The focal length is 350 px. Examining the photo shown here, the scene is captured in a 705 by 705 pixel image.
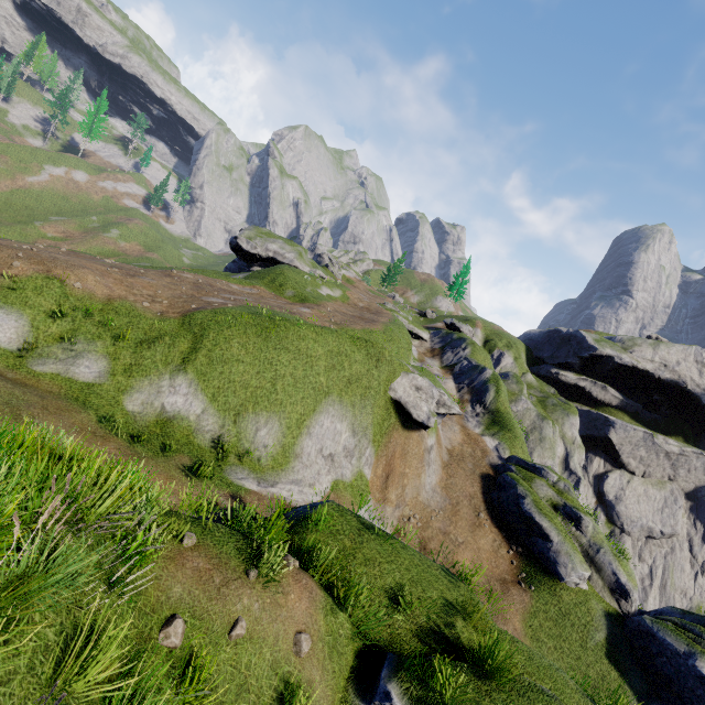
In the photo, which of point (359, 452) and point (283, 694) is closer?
point (283, 694)

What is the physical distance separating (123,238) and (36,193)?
704 inches

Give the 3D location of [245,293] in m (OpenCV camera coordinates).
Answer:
(-8.07, -4.43, 26.48)

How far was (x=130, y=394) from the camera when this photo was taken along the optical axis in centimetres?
1405

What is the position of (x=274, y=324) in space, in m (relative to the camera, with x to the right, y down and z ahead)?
(-4.04, -1.46, 18.36)

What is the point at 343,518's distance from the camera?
29.3 feet

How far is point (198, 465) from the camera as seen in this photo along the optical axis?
42.4 ft

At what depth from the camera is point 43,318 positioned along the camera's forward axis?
14.0 m

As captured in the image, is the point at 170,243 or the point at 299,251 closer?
the point at 299,251

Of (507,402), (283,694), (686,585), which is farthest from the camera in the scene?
(686,585)

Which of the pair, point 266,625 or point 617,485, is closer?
point 266,625

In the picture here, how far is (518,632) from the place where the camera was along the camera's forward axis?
15234mm

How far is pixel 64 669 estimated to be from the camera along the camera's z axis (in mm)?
3438

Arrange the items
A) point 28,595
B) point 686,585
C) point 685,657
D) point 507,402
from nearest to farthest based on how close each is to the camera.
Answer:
point 28,595
point 685,657
point 507,402
point 686,585

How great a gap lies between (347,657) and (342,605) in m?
0.81

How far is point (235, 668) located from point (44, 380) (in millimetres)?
12320

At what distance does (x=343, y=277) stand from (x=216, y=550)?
53.8 meters

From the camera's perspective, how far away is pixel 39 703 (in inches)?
129

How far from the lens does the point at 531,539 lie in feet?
61.6

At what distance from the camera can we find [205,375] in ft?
51.1

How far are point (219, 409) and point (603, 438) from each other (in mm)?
49339

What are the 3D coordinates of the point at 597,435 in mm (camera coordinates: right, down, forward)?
(31832, 10802, 45781)

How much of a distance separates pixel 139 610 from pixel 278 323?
579 inches
